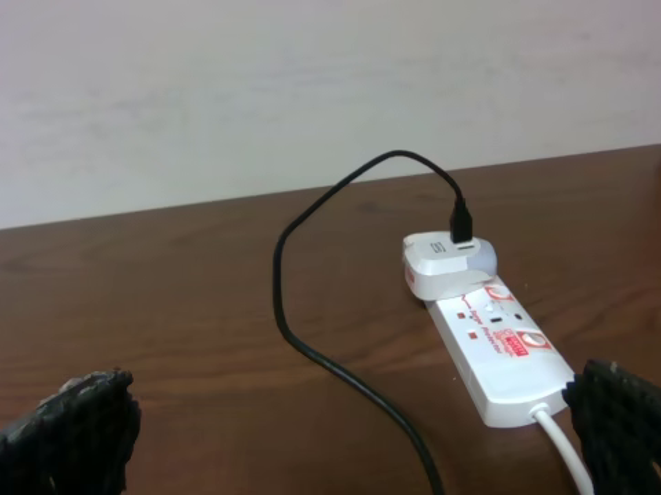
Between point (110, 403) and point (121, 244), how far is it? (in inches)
approximately 19.2 inches
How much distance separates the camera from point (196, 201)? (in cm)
approximately 60.8 centimeters
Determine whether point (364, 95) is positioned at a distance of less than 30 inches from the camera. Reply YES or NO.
YES
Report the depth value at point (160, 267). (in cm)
approximately 47.9 centimeters
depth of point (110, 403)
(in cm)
approximately 9.0 centimeters
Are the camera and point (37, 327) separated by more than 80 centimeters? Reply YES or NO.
NO
